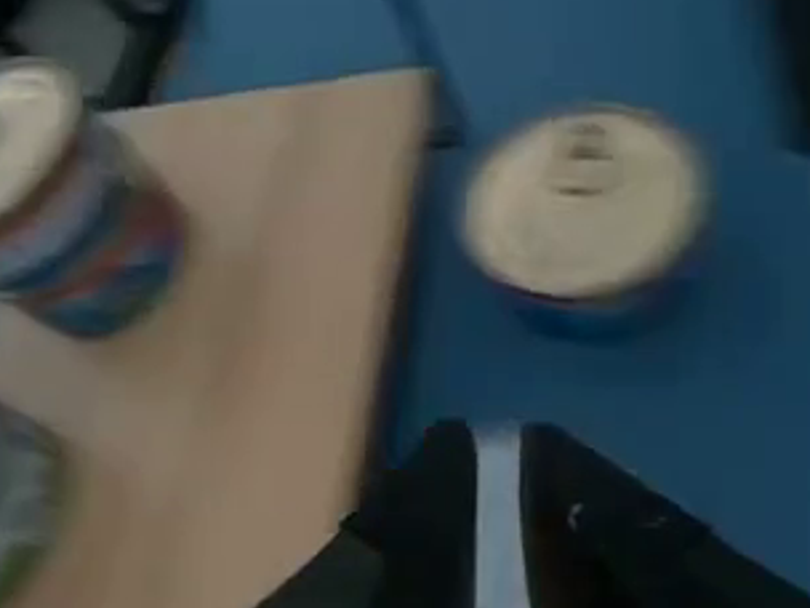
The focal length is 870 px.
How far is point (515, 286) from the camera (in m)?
0.31
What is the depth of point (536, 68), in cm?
41.5
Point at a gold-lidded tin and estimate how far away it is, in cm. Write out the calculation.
Pixel: (584, 217)
Edge pixels: (509, 295), (675, 129)
Apparent size = sqrt((675 - 509)^2 + (295 - 129)^2) = 235 px
Physical size ≈ 8.7 cm
Depth = focal length * physical size / apparent size = 870 * 8.7 / 235 = 32.2 cm
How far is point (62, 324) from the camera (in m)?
0.35
